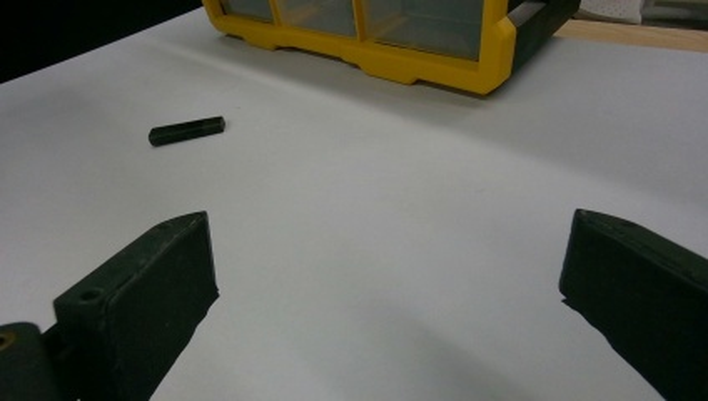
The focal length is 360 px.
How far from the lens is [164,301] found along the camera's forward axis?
72mm

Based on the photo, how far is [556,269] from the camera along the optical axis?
6.40 inches

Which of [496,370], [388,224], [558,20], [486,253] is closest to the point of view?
[496,370]

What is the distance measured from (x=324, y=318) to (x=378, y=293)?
2.7 cm

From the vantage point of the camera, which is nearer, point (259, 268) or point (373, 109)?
point (259, 268)

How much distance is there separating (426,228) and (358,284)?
0.048 m

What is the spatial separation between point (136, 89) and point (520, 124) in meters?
0.383

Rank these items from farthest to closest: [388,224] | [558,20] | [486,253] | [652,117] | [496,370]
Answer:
1. [558,20]
2. [652,117]
3. [388,224]
4. [486,253]
5. [496,370]

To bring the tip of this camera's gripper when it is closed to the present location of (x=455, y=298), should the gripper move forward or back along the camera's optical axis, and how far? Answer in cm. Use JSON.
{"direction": "forward", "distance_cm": 4.8}

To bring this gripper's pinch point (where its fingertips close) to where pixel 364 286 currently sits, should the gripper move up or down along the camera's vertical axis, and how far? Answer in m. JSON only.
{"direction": "down", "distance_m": 0.034}

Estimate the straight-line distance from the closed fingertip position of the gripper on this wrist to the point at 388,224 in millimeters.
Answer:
86

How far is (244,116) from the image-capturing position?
1.018 feet

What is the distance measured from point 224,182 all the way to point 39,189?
0.513ft

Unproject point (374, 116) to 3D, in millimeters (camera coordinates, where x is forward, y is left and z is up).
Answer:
(280, -17, 65)

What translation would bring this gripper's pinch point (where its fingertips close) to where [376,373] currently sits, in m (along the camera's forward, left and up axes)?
(0.030, 0.000, -0.062)

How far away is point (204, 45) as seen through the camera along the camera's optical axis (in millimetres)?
462

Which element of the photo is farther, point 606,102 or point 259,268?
point 606,102

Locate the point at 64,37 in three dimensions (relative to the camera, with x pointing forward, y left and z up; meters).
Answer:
(0.579, 0.465, 0.262)

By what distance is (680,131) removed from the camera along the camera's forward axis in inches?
8.53

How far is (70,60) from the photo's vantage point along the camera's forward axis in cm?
50.5

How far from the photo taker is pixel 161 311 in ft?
0.232

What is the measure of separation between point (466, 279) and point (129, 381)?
0.453 ft

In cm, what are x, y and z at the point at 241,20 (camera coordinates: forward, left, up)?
(42.6, 13.2, 21.1)

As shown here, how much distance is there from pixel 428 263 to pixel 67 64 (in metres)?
0.573

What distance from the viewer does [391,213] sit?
203 mm

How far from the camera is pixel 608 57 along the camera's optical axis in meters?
0.292

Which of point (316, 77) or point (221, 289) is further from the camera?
point (316, 77)
